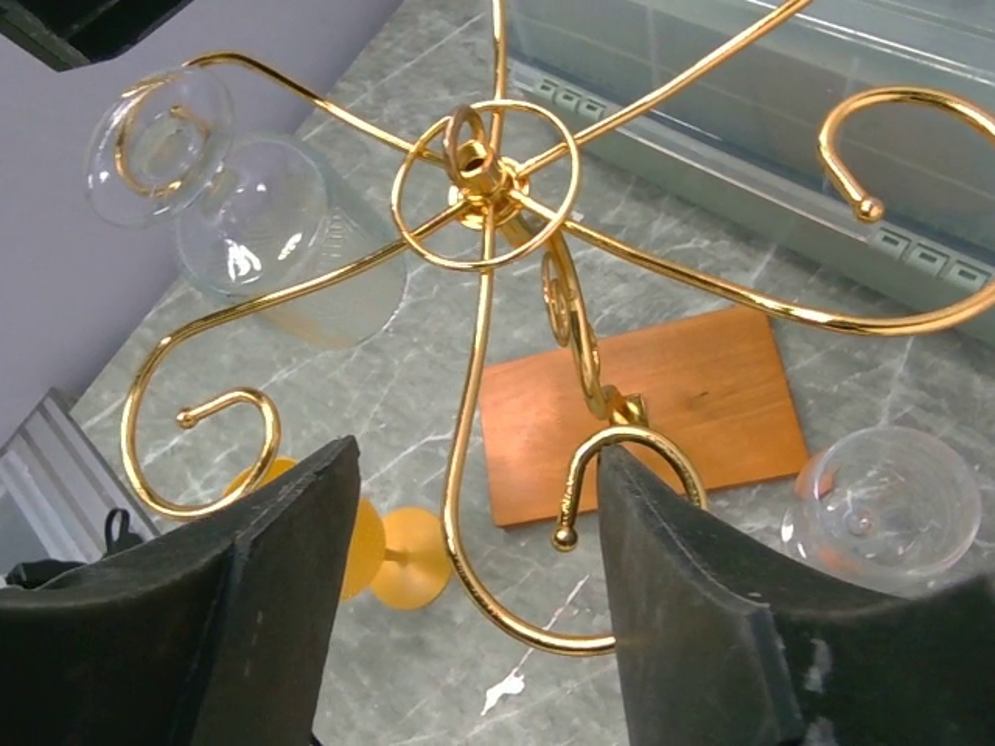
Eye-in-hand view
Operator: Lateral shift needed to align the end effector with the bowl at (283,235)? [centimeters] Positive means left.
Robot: 6.9
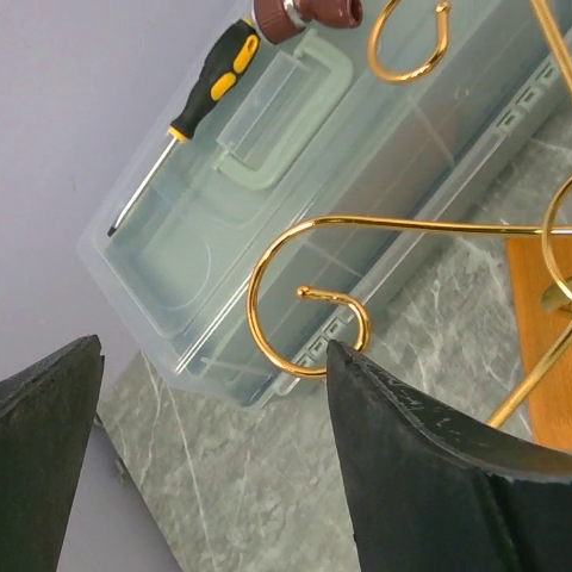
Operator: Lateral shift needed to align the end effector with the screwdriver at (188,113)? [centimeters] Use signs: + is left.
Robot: 3.1
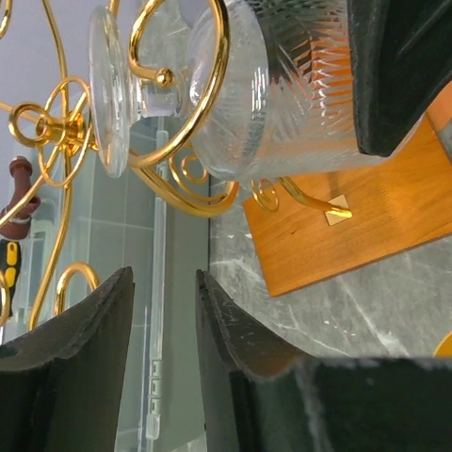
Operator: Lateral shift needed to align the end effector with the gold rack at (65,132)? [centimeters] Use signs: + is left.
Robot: 5.4
